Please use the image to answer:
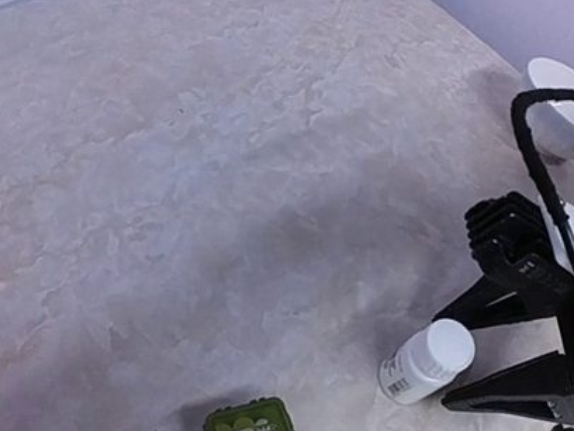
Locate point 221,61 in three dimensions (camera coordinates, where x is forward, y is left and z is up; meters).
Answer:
(0.415, 0.058, 0.133)

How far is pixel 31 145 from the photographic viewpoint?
0.317 metres

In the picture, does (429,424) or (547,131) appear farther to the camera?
(547,131)

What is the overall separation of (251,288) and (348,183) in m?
0.116

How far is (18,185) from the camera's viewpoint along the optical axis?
0.297 m

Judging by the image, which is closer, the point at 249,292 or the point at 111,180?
the point at 249,292

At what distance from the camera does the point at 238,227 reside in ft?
1.045

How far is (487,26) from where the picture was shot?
2.074 ft

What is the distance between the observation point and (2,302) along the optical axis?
25.0 cm

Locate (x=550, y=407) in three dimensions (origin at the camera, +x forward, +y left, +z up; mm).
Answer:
(213, -131, -98)

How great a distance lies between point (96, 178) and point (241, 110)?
128 millimetres

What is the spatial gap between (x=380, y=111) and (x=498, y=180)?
122 millimetres

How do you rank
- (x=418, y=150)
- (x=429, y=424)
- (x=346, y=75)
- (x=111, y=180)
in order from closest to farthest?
(x=429, y=424) → (x=111, y=180) → (x=418, y=150) → (x=346, y=75)

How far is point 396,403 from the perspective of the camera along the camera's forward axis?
0.271 meters

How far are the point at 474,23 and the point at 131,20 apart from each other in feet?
1.576

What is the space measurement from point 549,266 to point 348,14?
418mm

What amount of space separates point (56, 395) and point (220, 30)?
0.343 m

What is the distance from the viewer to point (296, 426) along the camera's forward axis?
0.825ft

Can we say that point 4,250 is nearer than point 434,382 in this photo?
No

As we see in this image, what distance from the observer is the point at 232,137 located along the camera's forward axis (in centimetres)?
36.5

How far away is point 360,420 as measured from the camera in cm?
26.1

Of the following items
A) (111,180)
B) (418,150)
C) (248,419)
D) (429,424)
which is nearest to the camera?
(248,419)

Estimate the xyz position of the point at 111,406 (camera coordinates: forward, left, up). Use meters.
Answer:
(0.235, 0.092, -0.098)
